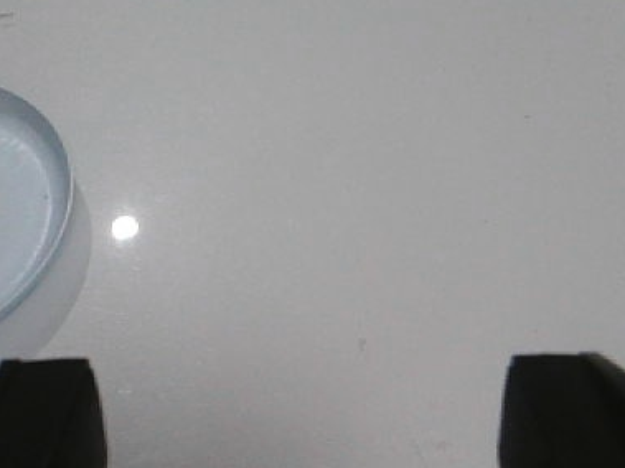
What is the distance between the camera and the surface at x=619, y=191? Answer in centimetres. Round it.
I'd say 48 cm.
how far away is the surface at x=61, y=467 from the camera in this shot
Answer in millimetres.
93 mm or so.
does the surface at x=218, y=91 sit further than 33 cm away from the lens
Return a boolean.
True
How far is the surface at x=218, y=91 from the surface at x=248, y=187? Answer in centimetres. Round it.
Somewhere around 7 cm.
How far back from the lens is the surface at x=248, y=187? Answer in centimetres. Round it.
47 cm, roughly.
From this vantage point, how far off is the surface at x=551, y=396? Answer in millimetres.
Estimated at 103 mm.
